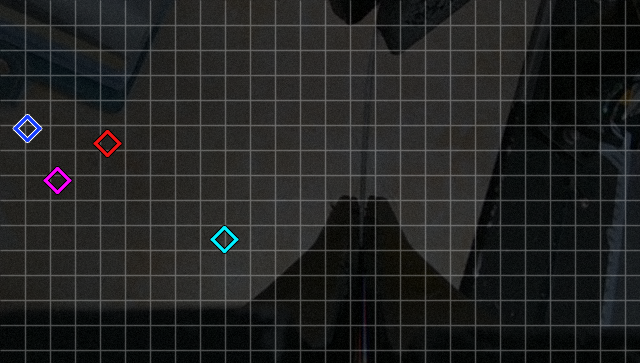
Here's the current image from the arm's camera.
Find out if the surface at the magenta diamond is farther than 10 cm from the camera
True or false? True.
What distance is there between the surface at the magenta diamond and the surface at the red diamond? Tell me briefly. Somewhere around 2.8 cm.
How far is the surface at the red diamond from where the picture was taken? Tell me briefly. 28.1 cm or so.
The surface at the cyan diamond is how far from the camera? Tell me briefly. 29.7 cm, roughly.
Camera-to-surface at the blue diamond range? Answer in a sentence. It's 26.6 cm away.
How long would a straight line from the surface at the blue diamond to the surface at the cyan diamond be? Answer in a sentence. They're about 10.5 cm apart.
